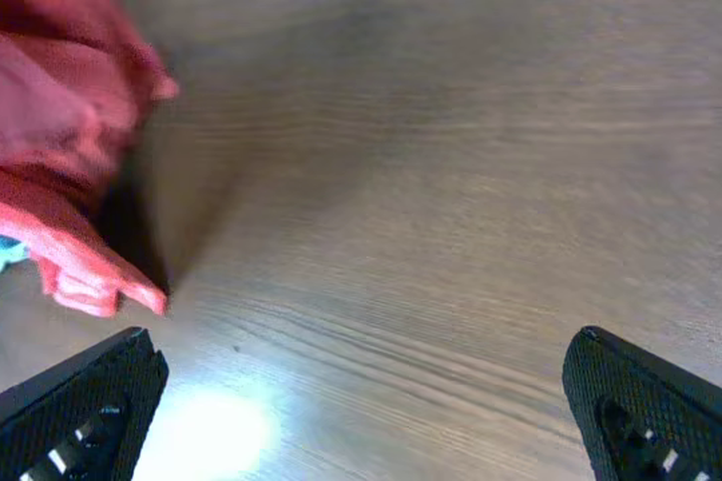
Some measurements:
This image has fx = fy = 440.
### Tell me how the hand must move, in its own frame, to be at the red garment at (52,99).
left by 26.0cm, then up by 2.8cm, then forward by 30.0cm

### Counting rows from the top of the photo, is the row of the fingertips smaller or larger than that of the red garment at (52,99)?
larger

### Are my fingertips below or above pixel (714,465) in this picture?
above

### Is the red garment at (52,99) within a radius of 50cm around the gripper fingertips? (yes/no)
yes

